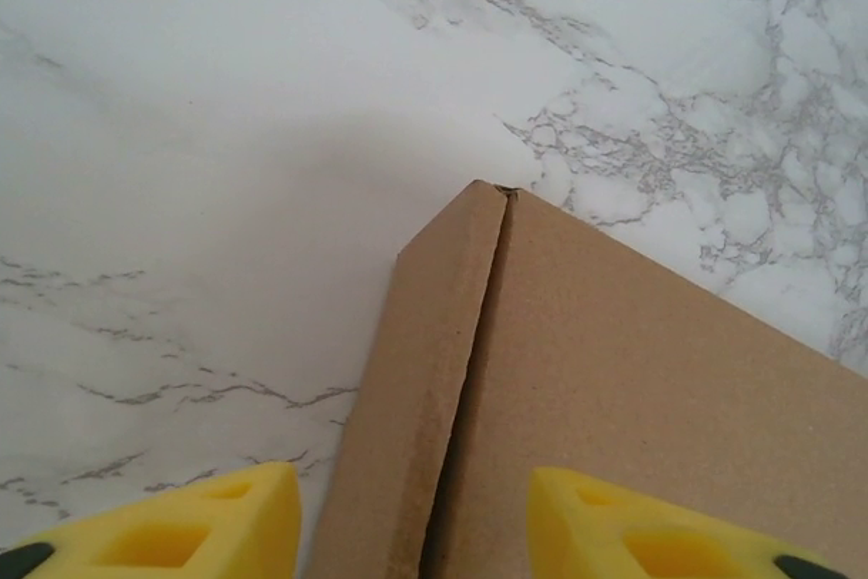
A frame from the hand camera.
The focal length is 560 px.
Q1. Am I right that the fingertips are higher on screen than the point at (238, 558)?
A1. yes

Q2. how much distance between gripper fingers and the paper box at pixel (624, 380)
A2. 64 mm

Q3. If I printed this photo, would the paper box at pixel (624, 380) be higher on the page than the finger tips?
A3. yes

